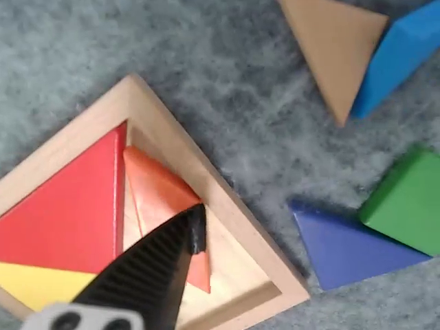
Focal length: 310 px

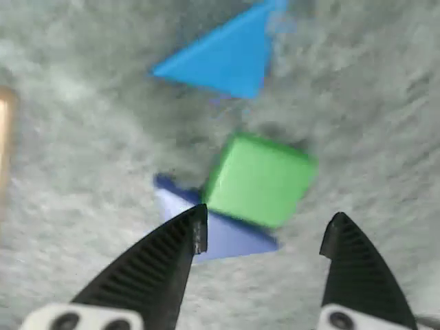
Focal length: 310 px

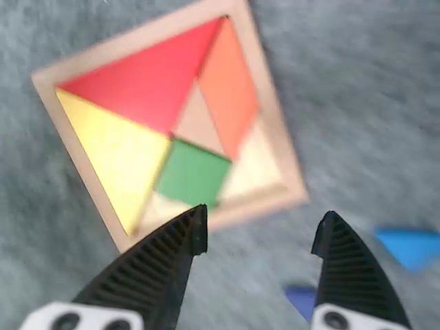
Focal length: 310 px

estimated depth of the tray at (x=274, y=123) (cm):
17
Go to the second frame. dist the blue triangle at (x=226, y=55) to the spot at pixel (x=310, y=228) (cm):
10
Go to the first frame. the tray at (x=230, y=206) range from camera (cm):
12
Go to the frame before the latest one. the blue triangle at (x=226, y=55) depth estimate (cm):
10
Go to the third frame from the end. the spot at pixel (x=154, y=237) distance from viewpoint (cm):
10
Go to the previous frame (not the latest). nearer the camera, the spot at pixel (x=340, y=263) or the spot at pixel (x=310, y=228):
spot at pixel (x=340, y=263)
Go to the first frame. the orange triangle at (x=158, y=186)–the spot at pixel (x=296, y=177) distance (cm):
5
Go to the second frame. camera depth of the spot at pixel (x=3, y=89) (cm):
11
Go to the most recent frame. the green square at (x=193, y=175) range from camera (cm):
18
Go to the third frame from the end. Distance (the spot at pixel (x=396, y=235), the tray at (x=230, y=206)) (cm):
7
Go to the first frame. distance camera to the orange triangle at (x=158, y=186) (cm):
12
